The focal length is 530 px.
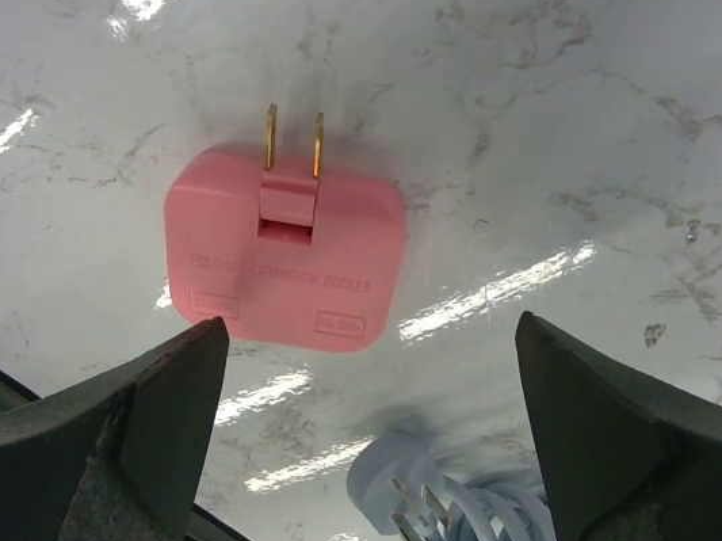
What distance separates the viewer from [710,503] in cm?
6.3

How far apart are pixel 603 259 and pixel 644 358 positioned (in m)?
0.05

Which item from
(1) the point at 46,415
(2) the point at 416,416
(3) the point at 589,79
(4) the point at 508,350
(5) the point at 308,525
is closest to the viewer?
(1) the point at 46,415

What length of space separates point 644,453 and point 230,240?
0.356 ft

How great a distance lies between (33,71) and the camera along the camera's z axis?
13.7cm

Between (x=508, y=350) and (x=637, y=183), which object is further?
(x=508, y=350)

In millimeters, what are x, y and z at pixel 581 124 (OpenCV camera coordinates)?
(58, -38, 136)

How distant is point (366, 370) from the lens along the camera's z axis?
0.20 metres

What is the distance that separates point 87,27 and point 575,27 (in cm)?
11.8

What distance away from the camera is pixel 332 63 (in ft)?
0.43

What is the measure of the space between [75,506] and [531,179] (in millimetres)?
127

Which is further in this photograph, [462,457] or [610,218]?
[462,457]

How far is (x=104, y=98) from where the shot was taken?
5.53 inches

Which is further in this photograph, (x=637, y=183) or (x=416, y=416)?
(x=416, y=416)

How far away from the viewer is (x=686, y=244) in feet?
0.51

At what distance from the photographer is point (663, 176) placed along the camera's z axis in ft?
0.47

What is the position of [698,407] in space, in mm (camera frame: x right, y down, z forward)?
(55, 22, 84)

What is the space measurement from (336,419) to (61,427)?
0.14 meters

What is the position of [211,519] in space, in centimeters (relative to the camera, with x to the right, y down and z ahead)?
(-7.4, 12.5, 26.6)

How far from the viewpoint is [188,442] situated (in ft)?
0.40

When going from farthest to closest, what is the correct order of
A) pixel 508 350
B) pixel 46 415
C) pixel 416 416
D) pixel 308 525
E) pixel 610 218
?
pixel 308 525 > pixel 416 416 > pixel 508 350 > pixel 610 218 > pixel 46 415

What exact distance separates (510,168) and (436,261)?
0.119 ft

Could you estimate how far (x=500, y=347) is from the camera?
0.18 m
